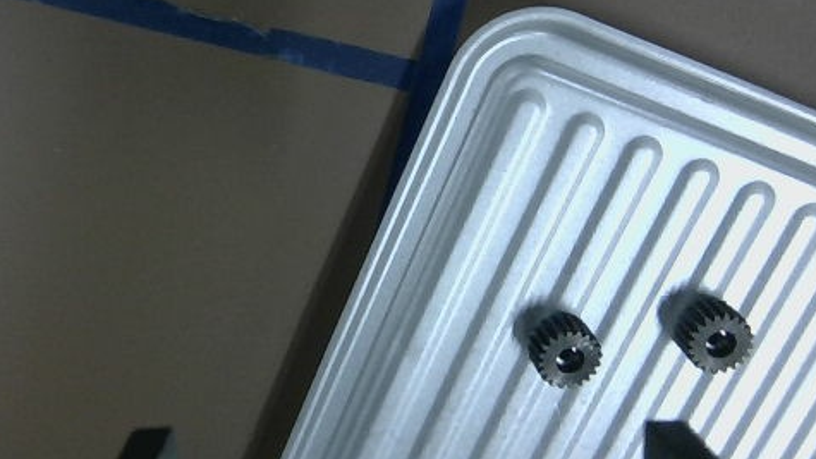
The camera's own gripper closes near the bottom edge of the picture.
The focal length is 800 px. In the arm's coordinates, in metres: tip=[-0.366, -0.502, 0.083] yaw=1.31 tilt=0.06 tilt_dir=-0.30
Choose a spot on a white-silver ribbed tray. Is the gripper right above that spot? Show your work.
White-silver ribbed tray: pixel (595, 174)
Where the gripper would land: (383, 285)
Error right in the picture: about 0.066 m
Error up in the picture: about 0.034 m
Picture right, in the arm's axes = (cos(yaw), sin(yaw)) = (cos(1.31), sin(1.31)) = (0.258, 0.966)
Picture up, in the arm's axes = (-sin(yaw), cos(yaw)) = (-0.966, 0.258)
Move = error right * picture right + error up * picture up = 0.066 * (0.258, 0.966) + 0.034 * (-0.966, 0.258) = (-0.016, 0.073) m
Target = tip + move = (-0.366, -0.502) + (-0.016, 0.073) = (-0.382, -0.429) m
Length of the move = sqrt((-0.016)^2 + 0.073^2) = 0.075 m
Lined up (within 0.02 m)? 0.075 >= 0.02, so no
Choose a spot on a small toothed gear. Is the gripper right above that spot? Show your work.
Small toothed gear: pixel (566, 351)
Where the gripper would land: (383, 285)
Error right in the picture: about 0.058 m
Error up in the picture: about -0.022 m
Picture right, in the arm's axes = (cos(yaw), sin(yaw)) = (cos(1.31), sin(1.31)) = (0.258, 0.966)
Picture up, in the arm's axes = (-sin(yaw), cos(yaw)) = (-0.966, 0.258)
Move = error right * picture right + error up * picture up = 0.058 * (0.258, 0.966) + (-0.022) * (-0.966, 0.258) = (0.036, 0.050) m
Target = tip + move = (-0.366, -0.502) + (0.036, 0.050) = (-0.330, -0.452) m
Length of the move = sqrt(0.036^2 + 0.050^2) = 0.062 m
Lined up (within 0.02 m)? 0.062 >= 0.02, so no
